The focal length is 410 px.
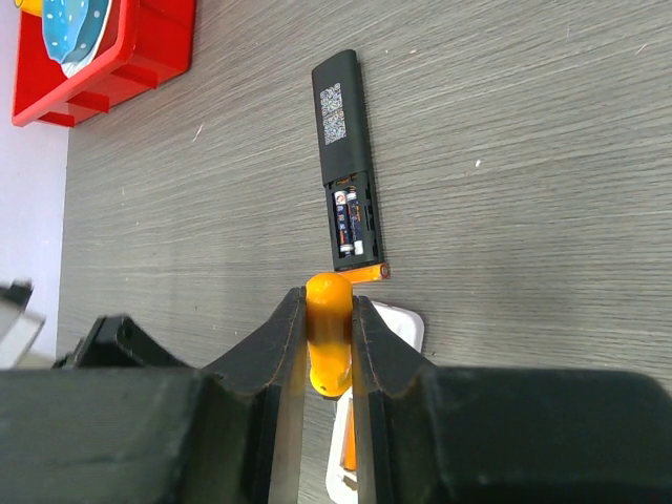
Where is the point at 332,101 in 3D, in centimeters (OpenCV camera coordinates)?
(-0.4, -10.5, 28.7)

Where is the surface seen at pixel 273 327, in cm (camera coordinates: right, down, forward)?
(-1.6, 1.9, 10.4)

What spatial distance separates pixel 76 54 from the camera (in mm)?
538

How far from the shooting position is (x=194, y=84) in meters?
0.440

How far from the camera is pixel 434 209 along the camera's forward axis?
24.9cm

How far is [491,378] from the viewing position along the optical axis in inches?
1.30

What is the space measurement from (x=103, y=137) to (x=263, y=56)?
1.196 ft

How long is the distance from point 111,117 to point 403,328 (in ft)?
1.811

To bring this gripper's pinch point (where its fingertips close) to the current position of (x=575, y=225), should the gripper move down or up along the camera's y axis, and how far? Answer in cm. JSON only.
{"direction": "up", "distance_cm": 3.1}

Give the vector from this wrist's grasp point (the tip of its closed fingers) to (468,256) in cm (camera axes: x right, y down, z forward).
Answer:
(7.7, -1.5, 8.3)

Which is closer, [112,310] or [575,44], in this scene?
[575,44]

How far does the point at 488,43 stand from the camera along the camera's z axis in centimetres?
23.2

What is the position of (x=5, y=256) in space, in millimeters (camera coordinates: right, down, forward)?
(-565, 9, 693)

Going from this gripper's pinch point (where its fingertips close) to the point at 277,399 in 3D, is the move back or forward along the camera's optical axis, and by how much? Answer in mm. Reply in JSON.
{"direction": "back", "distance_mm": 88}

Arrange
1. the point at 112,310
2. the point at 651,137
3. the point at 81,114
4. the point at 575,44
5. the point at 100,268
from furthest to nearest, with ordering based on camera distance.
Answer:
the point at 81,114
the point at 100,268
the point at 112,310
the point at 575,44
the point at 651,137

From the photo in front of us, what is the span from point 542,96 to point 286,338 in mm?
194

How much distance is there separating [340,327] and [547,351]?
0.124m

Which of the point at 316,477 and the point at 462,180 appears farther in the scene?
the point at 316,477

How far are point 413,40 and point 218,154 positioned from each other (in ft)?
0.716

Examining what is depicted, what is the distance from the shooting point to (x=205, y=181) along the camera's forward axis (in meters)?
0.414

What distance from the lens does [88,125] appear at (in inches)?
25.28

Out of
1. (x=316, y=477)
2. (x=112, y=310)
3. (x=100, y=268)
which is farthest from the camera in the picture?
(x=100, y=268)

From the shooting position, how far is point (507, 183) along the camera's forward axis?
221 millimetres

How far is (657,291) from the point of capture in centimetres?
17.7

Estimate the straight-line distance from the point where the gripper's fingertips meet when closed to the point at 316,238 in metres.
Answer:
0.164

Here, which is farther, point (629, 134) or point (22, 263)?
point (22, 263)

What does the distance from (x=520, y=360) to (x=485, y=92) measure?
148mm
